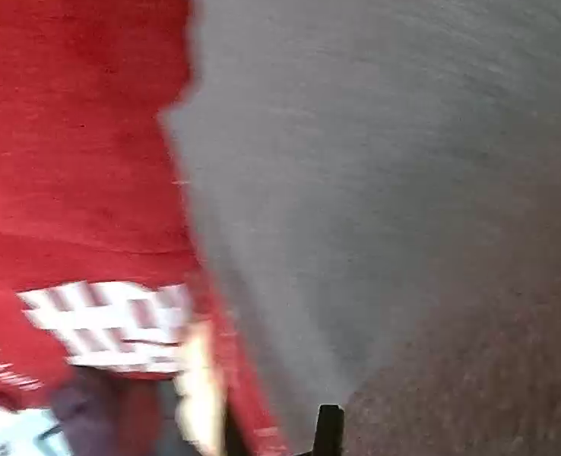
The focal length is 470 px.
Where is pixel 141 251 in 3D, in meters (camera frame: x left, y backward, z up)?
(0.150, -0.492, -0.022)

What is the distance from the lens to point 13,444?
7.086ft

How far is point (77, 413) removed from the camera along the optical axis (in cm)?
80.9

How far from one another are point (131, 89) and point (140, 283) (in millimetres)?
299

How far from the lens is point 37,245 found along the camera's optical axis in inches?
17.79

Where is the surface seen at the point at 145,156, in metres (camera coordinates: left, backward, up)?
(0.113, -0.379, 0.061)

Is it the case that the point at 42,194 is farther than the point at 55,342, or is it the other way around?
the point at 55,342

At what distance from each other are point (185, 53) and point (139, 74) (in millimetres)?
36

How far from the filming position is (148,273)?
21.21 inches

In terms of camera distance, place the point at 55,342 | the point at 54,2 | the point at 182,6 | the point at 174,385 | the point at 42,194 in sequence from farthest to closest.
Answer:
the point at 174,385
the point at 55,342
the point at 42,194
the point at 182,6
the point at 54,2

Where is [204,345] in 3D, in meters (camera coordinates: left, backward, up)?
(0.125, -0.729, -0.183)

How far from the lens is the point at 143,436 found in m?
0.81

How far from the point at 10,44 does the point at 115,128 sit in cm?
11.2

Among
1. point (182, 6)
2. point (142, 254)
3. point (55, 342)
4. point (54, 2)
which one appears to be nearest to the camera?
point (54, 2)

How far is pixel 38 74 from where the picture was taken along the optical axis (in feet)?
0.88

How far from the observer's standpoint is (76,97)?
11.67 inches

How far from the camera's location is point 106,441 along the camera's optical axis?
0.79 metres

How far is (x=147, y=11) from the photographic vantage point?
0.27m

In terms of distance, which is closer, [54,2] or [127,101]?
[54,2]

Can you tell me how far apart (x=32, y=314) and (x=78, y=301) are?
0.255 ft

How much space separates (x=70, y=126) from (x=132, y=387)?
65.1cm

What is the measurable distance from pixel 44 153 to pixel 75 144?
2.7 cm

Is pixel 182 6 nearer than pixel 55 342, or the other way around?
pixel 182 6
